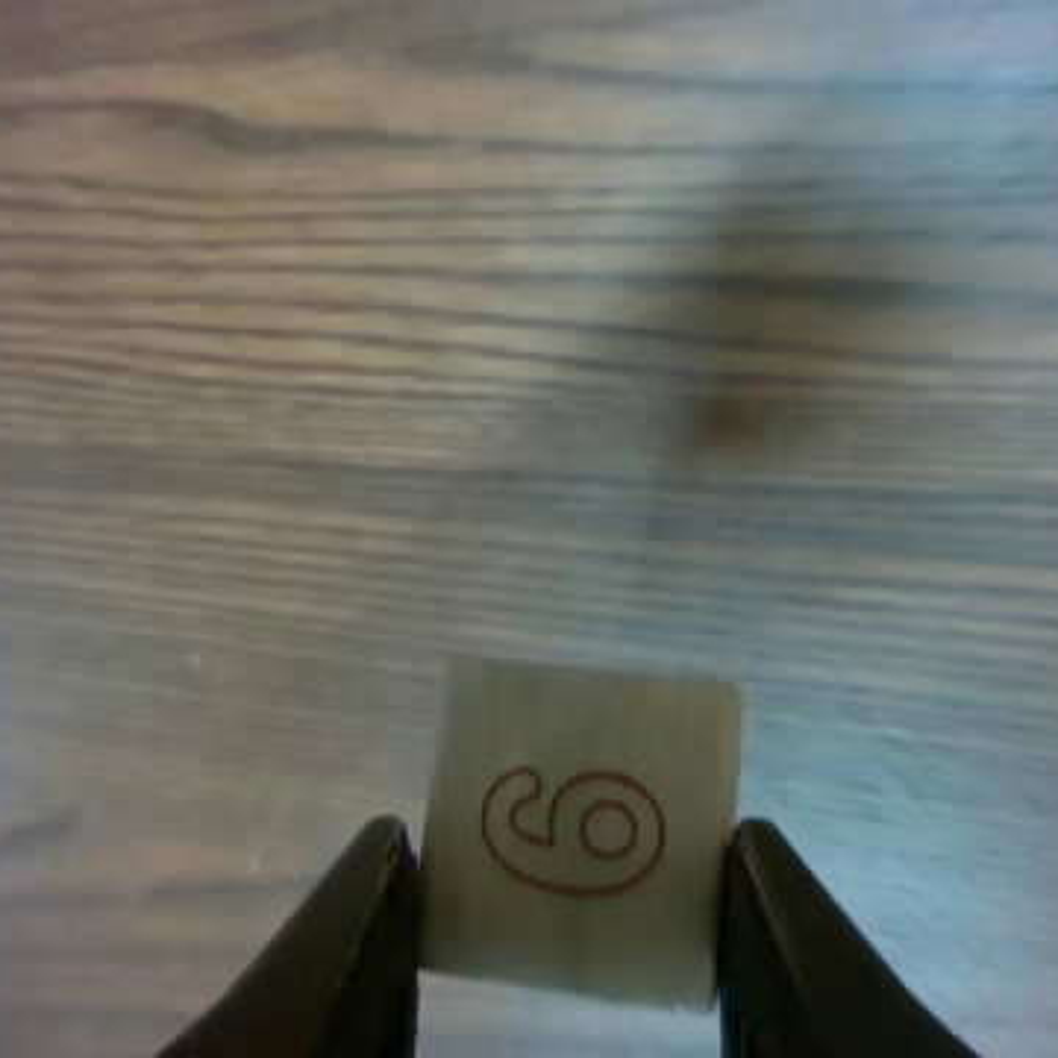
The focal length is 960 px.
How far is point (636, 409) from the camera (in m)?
0.17
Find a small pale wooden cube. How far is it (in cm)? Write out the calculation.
Position in the image: (586, 768)
Edge pixels: (559, 990), (598, 672)
Size in the image = √((598 − 559)² + (990 − 672)²) = 320 px
Physical size ≈ 3.0 cm
Depth = focal length × physical size ÷ size in the image = 960 × 3.0 ÷ 320 = 9.0 cm
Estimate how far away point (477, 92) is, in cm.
16.1
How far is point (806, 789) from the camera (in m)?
0.18
